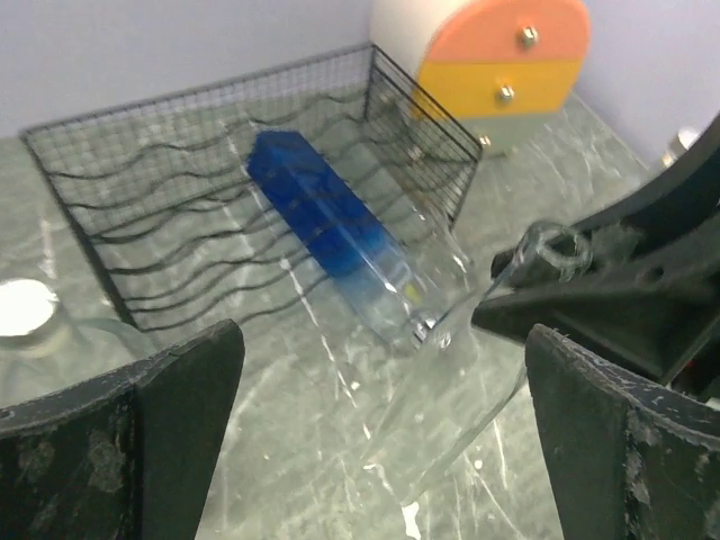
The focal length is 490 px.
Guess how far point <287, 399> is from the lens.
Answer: approximately 47.5 centimetres
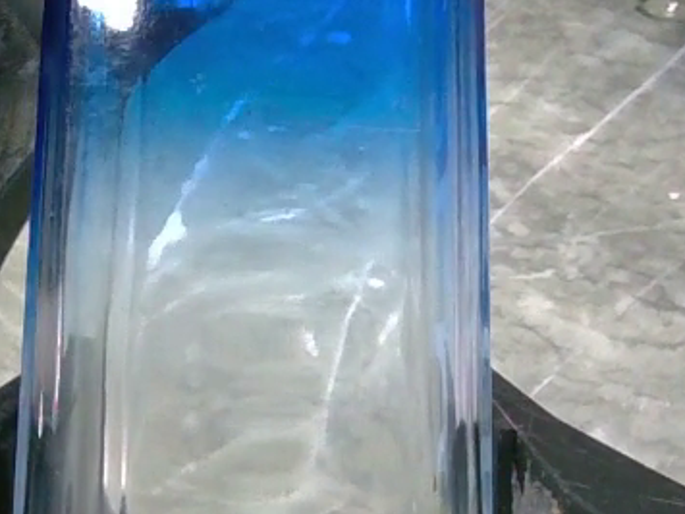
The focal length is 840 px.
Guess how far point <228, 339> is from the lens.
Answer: approximately 10.8 centimetres
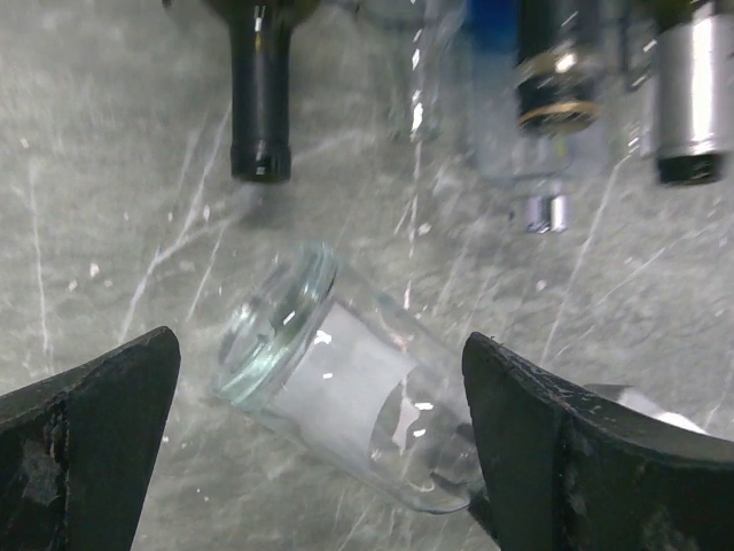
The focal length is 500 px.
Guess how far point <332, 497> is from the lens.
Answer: approximately 31.8 centimetres
